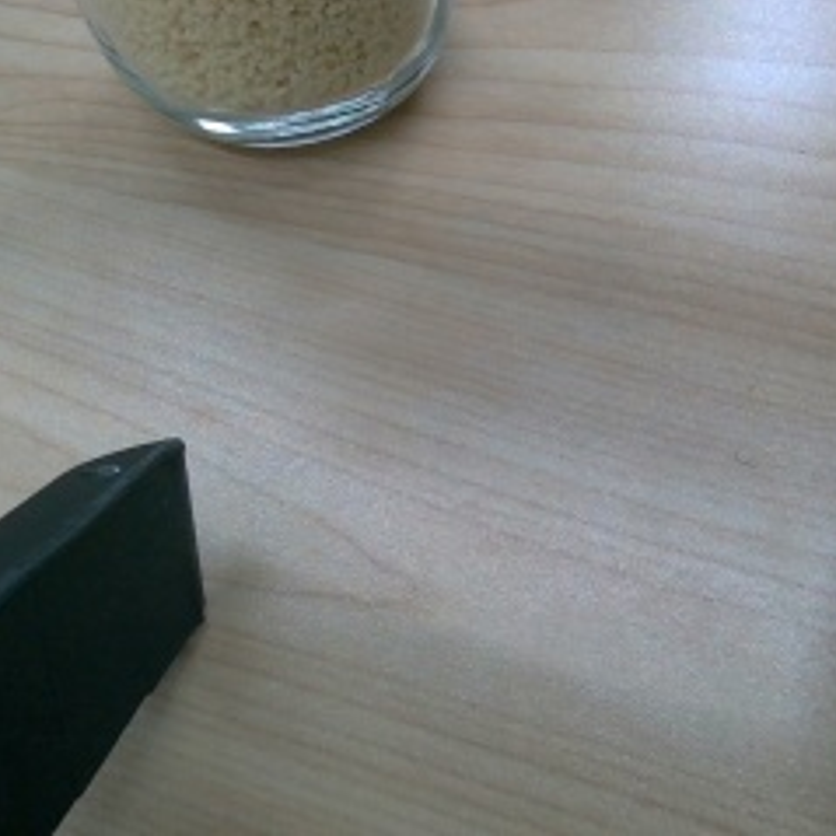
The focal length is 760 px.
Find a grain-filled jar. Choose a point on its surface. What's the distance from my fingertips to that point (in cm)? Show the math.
Where the fingertips would meet: pixel (562, 460), depth: about 11.2 cm
Grain-filled jar: pixel (274, 71), depth: about 11.1 cm
Forward = object depth - fingertip depth = 11.1 - 11.2 = -0.1 cm
Right of the fingertips: about -4.2 cm
Down from the fingertips: about -5.7 cm
Distance = sqrt(forward^2 + right^2 + down^2) = sqrt((-0.1)^2 + (-4.2)^2 + (-5.7)^2) = 7.1 cm
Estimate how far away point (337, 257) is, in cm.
12.1
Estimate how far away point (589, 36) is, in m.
0.145
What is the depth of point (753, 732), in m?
0.089
